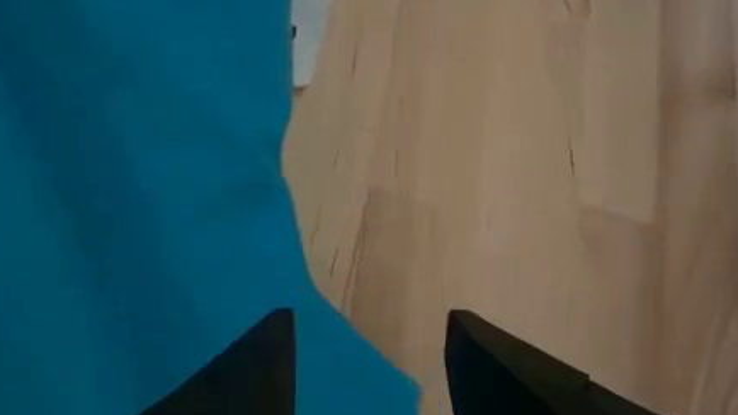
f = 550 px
> Determine whether the point at (257, 196) is positioned farther from the camera than the point at (34, 315).
yes
> The point at (364, 204): less than 400 mm from camera?
yes
> Could you estimate how far the point at (109, 300) is from the camera?
157 mm
> Could you estimate how far the point at (276, 410) is from the camera?
78 mm
> What is the depth value of the point at (45, 67)?
165 mm
> How far is the point at (417, 330) from where the picture was taken?
193 mm
